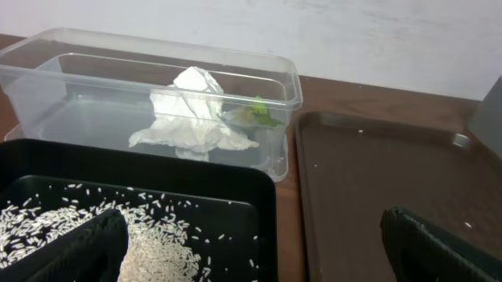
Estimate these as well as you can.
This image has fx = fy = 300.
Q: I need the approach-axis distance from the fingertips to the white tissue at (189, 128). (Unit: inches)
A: 8.2 inches
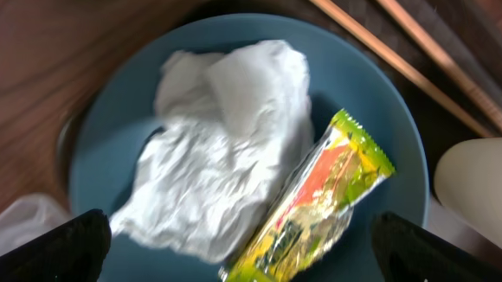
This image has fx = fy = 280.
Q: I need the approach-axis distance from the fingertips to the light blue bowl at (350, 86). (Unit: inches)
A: 3.7 inches
